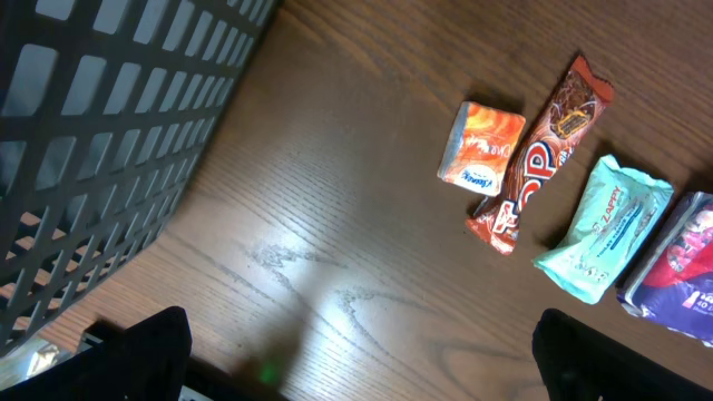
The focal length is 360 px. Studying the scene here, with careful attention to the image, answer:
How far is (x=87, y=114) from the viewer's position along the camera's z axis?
0.517 ft

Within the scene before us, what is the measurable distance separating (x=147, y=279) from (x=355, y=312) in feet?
0.771

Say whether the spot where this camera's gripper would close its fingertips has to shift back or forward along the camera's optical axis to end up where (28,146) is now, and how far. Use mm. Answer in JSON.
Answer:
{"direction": "forward", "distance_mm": 41}

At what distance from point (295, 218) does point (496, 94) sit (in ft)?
0.748

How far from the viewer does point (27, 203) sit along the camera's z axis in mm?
152

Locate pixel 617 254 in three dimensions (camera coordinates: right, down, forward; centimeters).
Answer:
(23.4, 4.9, 32.4)

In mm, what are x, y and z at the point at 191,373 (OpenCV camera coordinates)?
(-195, 200, 415)

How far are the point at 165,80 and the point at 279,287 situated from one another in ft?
0.816

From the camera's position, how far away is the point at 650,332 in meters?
0.371

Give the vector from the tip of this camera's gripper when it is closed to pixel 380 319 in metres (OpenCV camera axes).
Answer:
(0.024, 0.094, 0.295)

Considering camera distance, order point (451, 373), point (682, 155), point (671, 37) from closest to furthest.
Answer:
point (671, 37) → point (682, 155) → point (451, 373)

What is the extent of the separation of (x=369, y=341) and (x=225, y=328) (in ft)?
0.535

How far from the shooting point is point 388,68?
334 millimetres

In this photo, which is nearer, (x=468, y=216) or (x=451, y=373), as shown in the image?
(x=468, y=216)

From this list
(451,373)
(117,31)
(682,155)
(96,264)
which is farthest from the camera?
(451,373)

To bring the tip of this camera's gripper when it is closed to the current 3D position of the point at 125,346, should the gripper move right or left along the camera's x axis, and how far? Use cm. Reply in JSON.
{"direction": "left", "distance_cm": 4.8}

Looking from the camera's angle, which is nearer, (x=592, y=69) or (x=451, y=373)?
(x=592, y=69)

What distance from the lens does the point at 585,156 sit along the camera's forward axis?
33.8 centimetres

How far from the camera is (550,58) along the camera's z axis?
0.322 meters

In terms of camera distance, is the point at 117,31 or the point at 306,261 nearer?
the point at 117,31

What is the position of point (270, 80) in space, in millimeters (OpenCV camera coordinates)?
(-85, -114, 344)

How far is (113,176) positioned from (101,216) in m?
0.031

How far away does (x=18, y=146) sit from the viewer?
0.132 meters

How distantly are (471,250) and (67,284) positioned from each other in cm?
32.9

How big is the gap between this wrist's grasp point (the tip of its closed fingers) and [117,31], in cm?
15.3

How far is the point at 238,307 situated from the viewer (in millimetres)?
400

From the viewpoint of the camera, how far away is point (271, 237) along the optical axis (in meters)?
0.379
